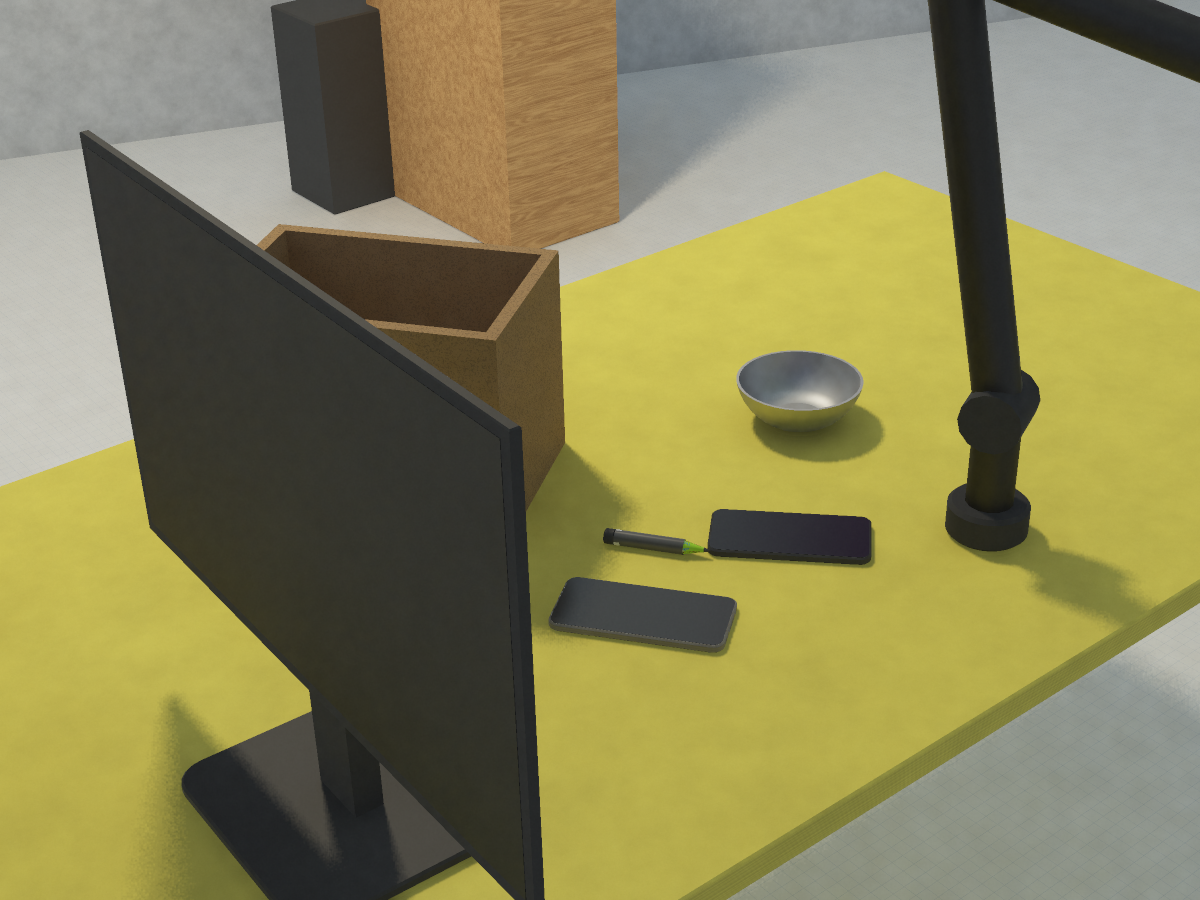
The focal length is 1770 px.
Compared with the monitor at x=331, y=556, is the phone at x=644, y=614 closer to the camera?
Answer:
No.
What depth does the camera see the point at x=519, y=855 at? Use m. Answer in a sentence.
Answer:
The z-distance from the camera to the point at x=519, y=855 is 1.10m.
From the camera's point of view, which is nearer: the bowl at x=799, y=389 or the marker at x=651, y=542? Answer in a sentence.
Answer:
Between the bowl at x=799, y=389 and the marker at x=651, y=542, the one more in the foreground is the marker.
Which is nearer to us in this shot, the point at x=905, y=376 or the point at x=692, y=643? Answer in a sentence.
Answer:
Checking the point at x=905, y=376 against the point at x=692, y=643, the one with less depth is the point at x=692, y=643.
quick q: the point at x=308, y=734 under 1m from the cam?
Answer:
No.
